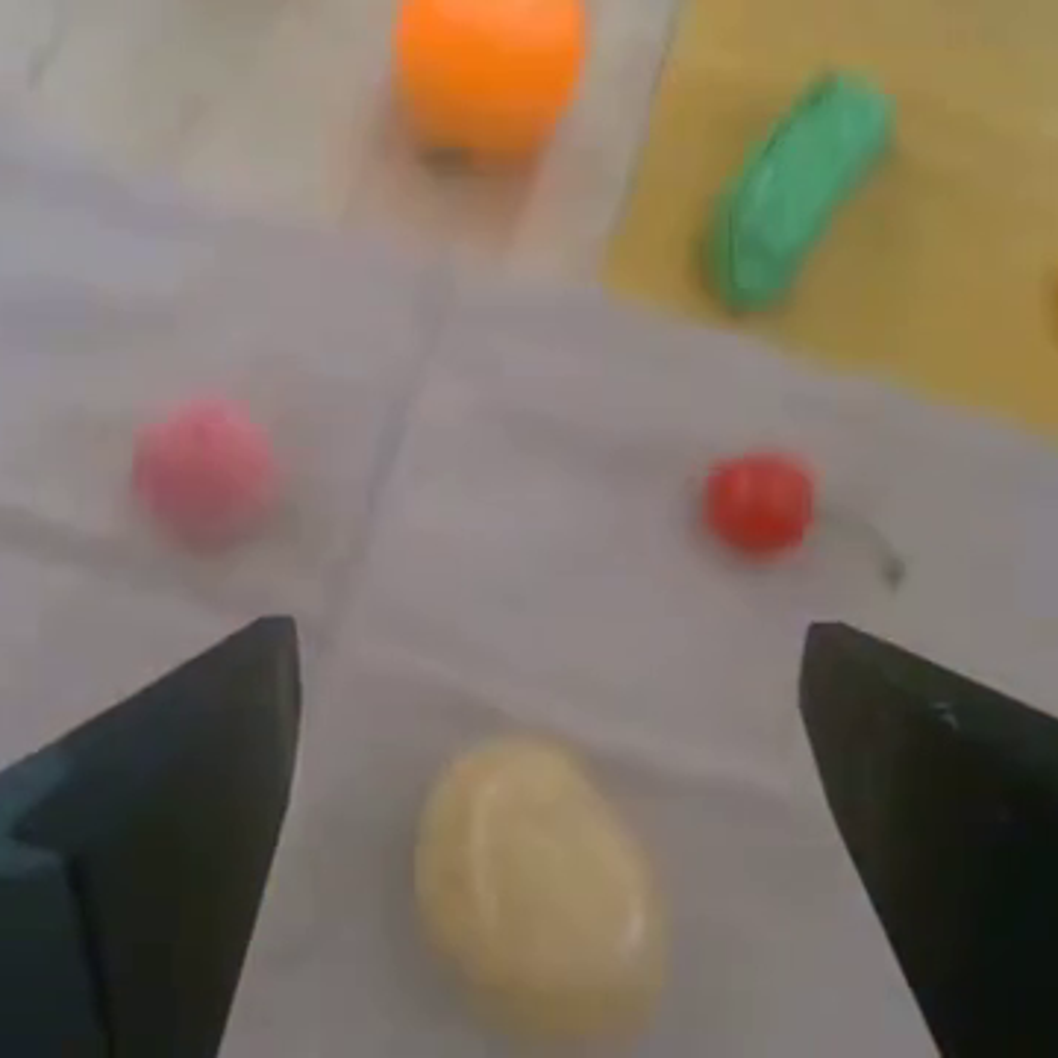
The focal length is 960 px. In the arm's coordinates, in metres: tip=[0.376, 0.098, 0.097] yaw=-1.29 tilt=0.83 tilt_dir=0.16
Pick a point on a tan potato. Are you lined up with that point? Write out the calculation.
Tan potato: at (533, 880)
Going straight down, the gripper lands at: (455, 808)
Offset right in the image: about 0.013 m
Offset up in the image: about -0.014 m
Image right, in the arm's axes = (cos(yaw), sin(yaw)) = (cos(-1.29), sin(-1.29)) = (0.277, -0.961)
Image up, in the arm's axes = (-sin(yaw), cos(yaw)) = (0.961, 0.277)
Move = offset right * image right + offset up * image up = 0.013 * (0.277, -0.961) + (-0.014) * (0.961, 0.277) = (-0.010, -0.016) m
Target = tip + move = (0.376, 0.098) + (-0.010, -0.016) = (0.366, 0.082) m
Length of the move = sqrt((-0.010)^2 + (-0.016)^2) = 0.019 m
Lined up (within 0.02 m)? 0.019 < 0.02, so yes
